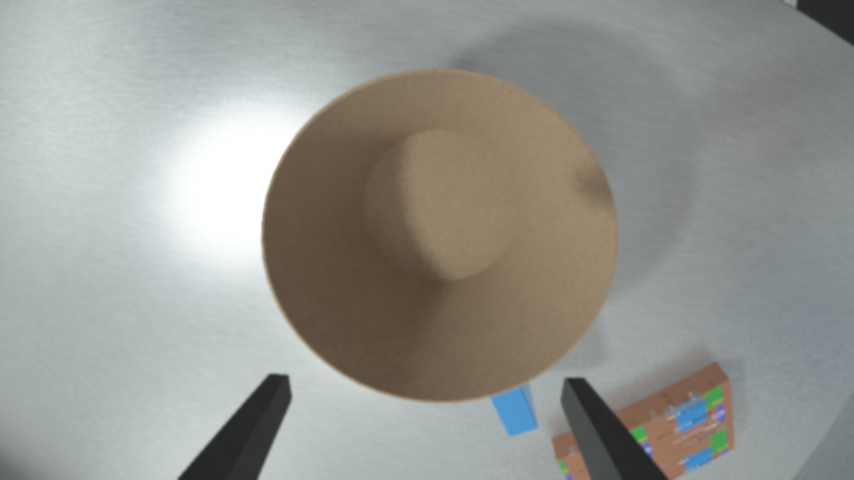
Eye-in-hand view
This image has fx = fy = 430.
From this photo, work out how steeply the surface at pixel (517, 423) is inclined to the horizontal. approximately 0°
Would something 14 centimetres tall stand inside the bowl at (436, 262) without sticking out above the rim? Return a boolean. false
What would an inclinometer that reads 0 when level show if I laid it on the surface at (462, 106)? approximately 68°
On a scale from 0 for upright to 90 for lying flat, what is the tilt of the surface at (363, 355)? approximately 20°
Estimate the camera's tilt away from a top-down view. approximately 21°
